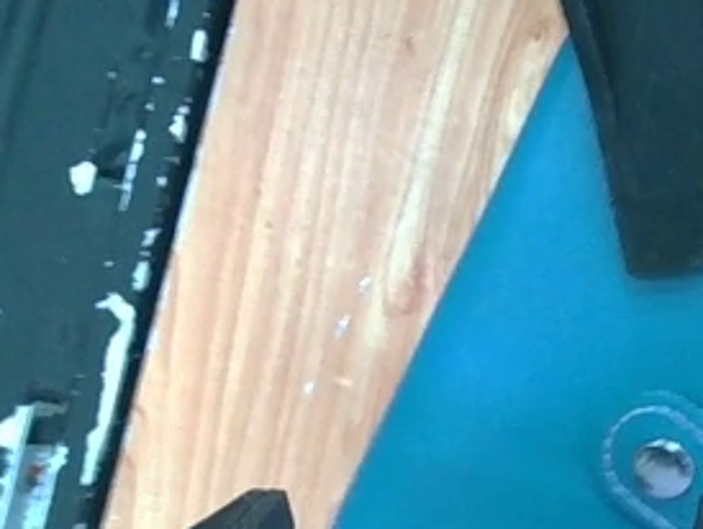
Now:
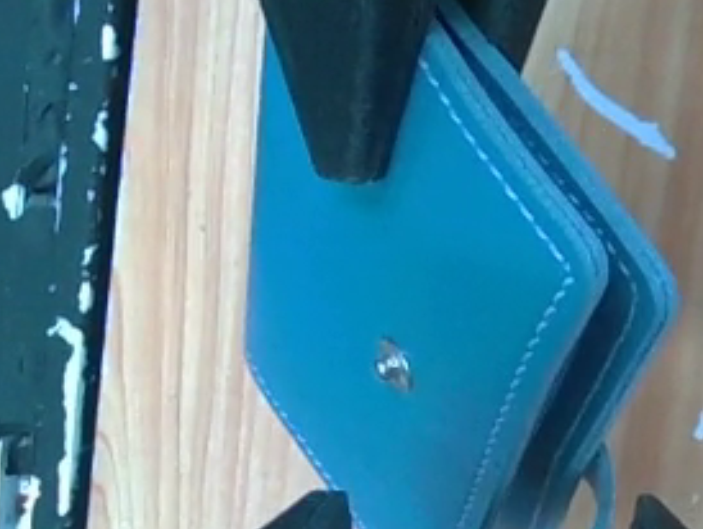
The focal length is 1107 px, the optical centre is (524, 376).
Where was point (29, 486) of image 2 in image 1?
[51, 456]
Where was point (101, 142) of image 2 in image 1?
[178, 134]
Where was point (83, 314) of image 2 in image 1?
[137, 292]
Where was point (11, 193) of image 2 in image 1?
[81, 170]
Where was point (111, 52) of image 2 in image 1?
[200, 54]
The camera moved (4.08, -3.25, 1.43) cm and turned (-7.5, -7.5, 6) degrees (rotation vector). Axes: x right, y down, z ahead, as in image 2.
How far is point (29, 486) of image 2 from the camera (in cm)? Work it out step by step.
Match in image 1: (51, 456)
Lens distortion: small
Corrected for the turn = (51, 456) rotated by (7.5, 7.5, -6) degrees = (218, 350)
Parallax in x = 218 - 29 = 189 px
Pixels from centre = 218 - 524 = -306 px
Depth = (focal length · move right - pixels from centre · move ahead) / parallax = (1107 · 4.08 - (-306) · 1.43) / 189 = (4516.56 - (-437.58)) / 189 = 4954.14 / 189 = 26.2 cm
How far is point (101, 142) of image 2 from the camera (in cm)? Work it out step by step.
Match in image 1: (178, 134)
Lens distortion: small
Corrected for the turn = (178, 134) rotated by (7.5, 7.5, -6) degrees = (292, 19)
Parallax in x = 292 - 101 = 191 px
Pixels from centre = 292 - 524 = -232 px
Depth = (focal length · move right - pixels from centre · move ahead) / parallax = (1107 · 4.08 - (-232) · 1.43) / 191 = (4516.56 - (-331.76)) / 191 = 4848.32 / 191 = 25.4 cm
